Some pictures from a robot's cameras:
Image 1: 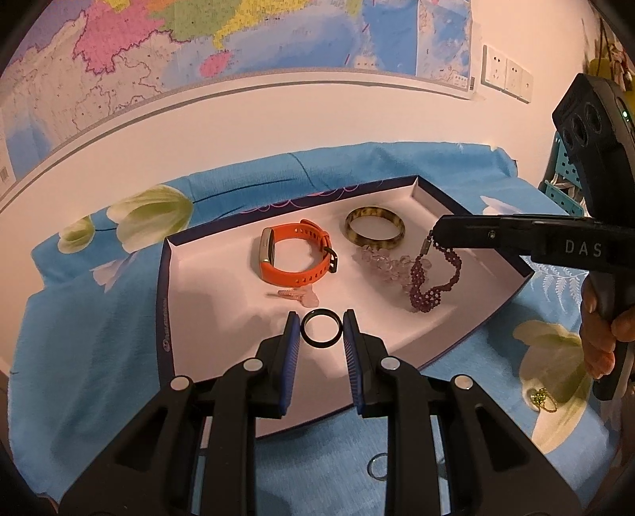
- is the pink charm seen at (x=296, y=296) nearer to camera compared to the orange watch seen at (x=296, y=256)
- yes
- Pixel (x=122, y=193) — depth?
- Roughly 235 mm from the viewpoint.
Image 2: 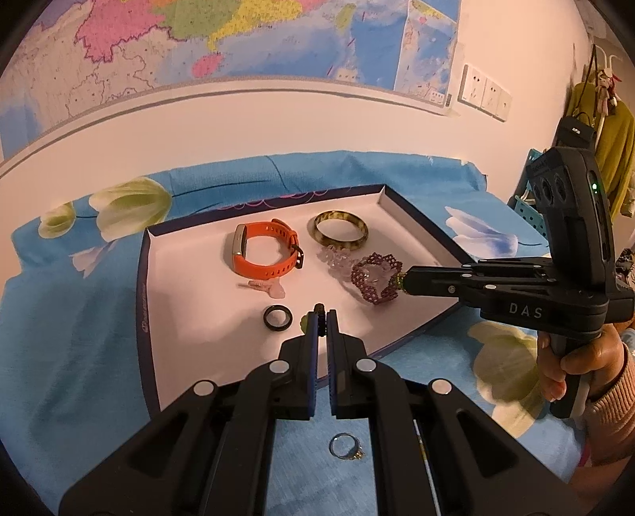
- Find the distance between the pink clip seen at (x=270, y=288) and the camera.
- Around 198 mm.
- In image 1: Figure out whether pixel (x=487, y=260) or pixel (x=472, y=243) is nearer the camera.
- Pixel (x=472, y=243) is closest.
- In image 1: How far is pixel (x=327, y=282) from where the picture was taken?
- Roughly 198 mm from the viewpoint.
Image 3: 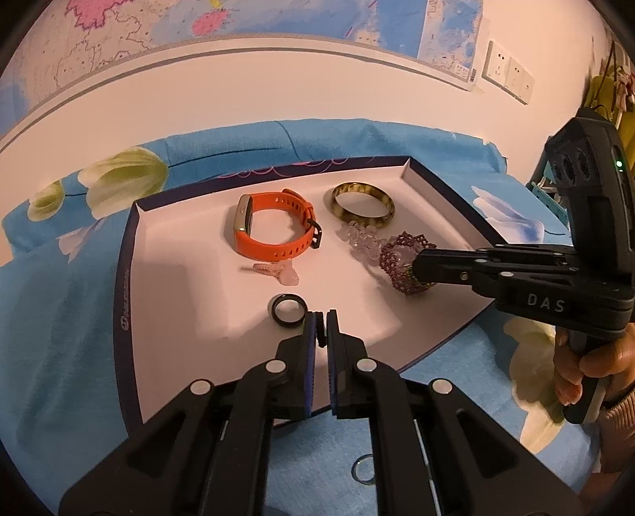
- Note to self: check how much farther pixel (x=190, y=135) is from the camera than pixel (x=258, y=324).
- My estimate is 84 mm.
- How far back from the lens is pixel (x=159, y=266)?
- 154 mm.
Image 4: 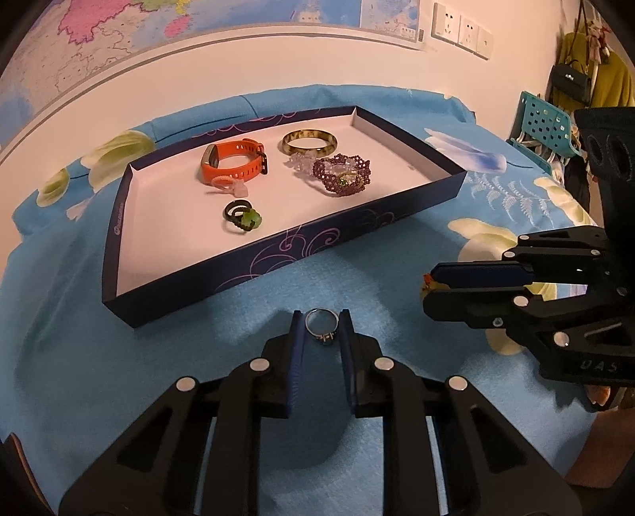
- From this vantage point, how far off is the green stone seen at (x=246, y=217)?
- It's about 168 mm away.
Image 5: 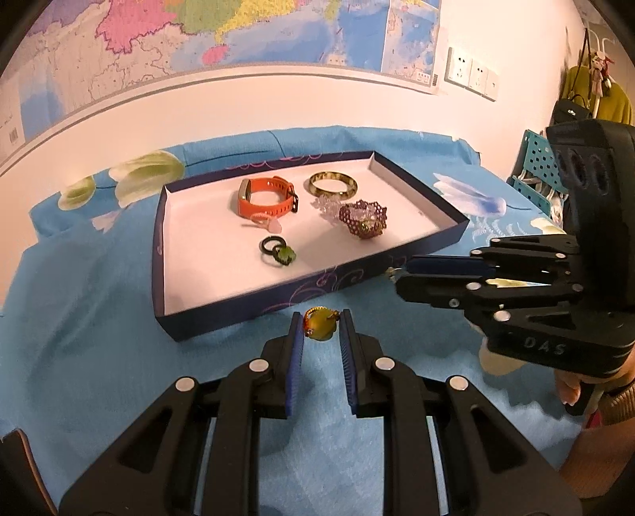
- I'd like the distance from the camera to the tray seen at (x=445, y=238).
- Roughly 223 mm.
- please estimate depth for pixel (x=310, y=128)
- I'd estimate 362 mm.
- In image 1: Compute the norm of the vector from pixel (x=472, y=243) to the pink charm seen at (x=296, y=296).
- About 130 mm apart.
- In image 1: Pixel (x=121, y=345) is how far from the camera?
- 143 mm, roughly.
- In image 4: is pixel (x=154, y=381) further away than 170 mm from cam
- no
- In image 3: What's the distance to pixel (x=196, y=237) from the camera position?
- It's roughly 177 mm from the lens.
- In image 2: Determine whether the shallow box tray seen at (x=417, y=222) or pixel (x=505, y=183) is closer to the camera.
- The shallow box tray seen at (x=417, y=222) is closer to the camera.
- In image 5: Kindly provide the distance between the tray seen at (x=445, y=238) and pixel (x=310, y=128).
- Somewhere around 275 mm.
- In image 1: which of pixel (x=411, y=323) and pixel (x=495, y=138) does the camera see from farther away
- I'd go with pixel (x=495, y=138).
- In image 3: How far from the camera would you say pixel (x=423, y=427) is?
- Roughly 62 mm from the viewpoint.
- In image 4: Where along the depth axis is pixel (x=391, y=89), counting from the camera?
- 367 mm.
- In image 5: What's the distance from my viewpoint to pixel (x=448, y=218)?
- Looks like 255 mm.
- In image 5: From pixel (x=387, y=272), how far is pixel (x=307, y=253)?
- That's roughly 72 mm.
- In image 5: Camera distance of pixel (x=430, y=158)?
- Maybe 456 mm.
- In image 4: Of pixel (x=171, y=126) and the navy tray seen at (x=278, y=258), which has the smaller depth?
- The navy tray seen at (x=278, y=258) is closest.
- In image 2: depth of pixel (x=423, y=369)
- It's 163 mm away.
